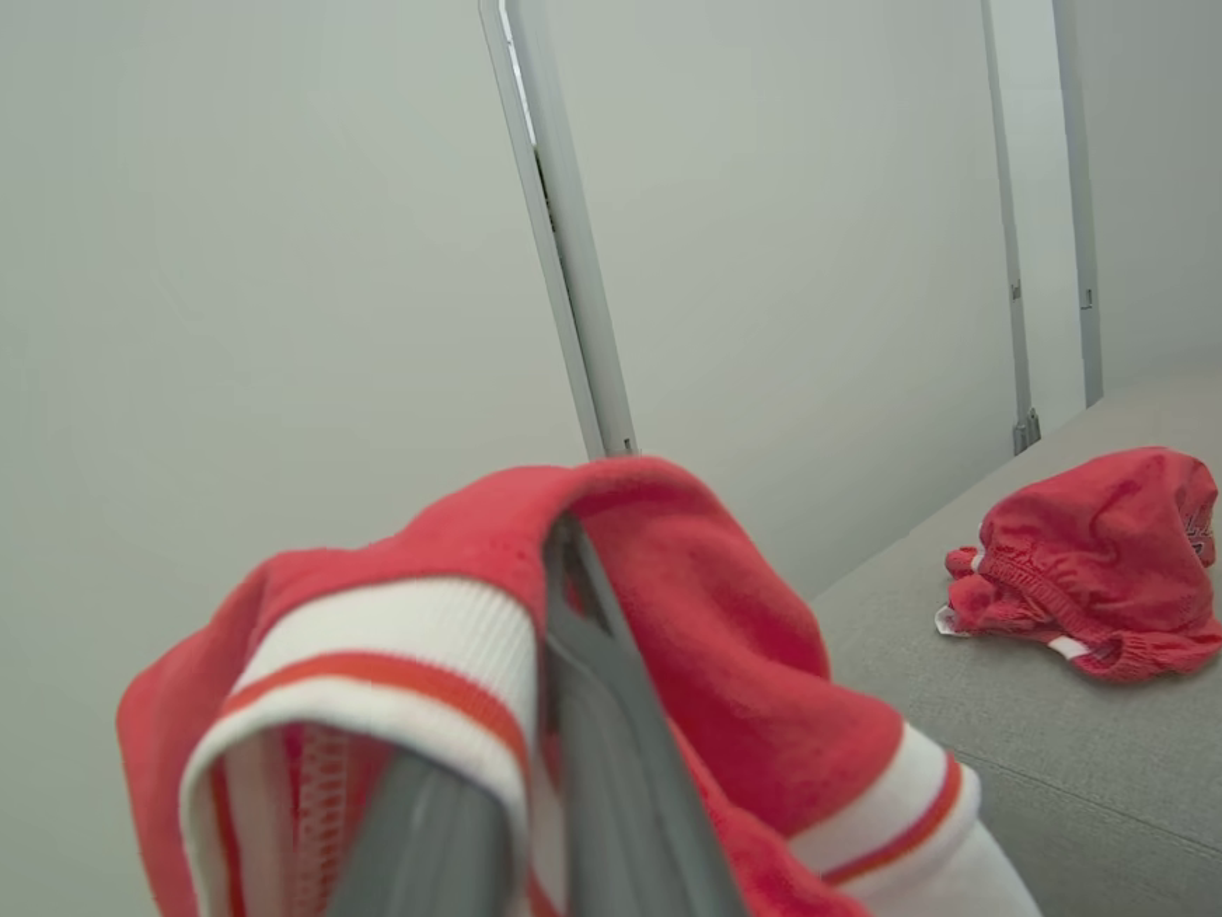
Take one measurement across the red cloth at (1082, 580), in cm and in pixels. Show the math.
Actual size ≈ 13.8 cm
Edge pixels: (1076, 468), (1087, 672)
Apparent size = sqrt((1087 - 1076)^2 + (672 - 468)^2) = 204 px
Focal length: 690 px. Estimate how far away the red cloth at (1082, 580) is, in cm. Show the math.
Depth = focal length * actual size / apparent size = 690 * 13.8 / 204 = 46.7 cm
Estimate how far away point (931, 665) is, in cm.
51.4
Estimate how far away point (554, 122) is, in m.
0.735
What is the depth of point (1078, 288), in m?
1.216
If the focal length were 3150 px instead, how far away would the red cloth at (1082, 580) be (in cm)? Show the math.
Depth = focal length * actual size / apparent size = 3150 * 13.8 / 204 = 213.1 cm
